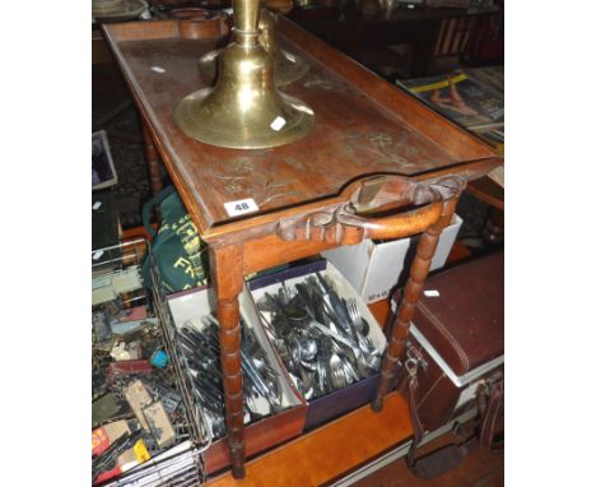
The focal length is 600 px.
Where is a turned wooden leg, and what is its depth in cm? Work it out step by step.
Position in the image: (231, 346)
Opposite edges: (226, 249), (238, 476)
Apparent span = sqrt((238 - 226)^2 + (476 - 249)^2) = 227 px
Actual span ≈ 40.0 cm
Depth = focal length * actual span / apparent span = 600 * 40.0 / 227 = 105.7 cm
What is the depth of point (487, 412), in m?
1.448
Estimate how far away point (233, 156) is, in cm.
108.3
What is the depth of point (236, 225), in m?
0.936
